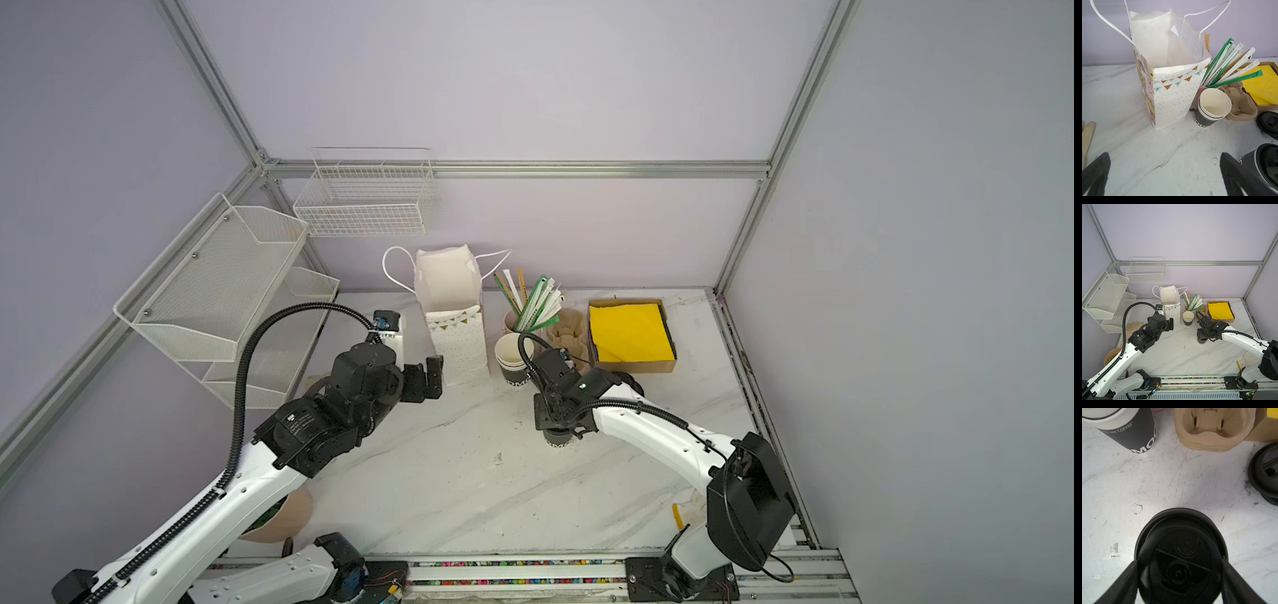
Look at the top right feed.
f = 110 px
Say how far the tool tip is from the paper bag at pixel 1173,101. A rough figure will do. Answer in a sentence. The gap from the gripper tips to the paper bag at pixel 1173,101 is around 7 inches.
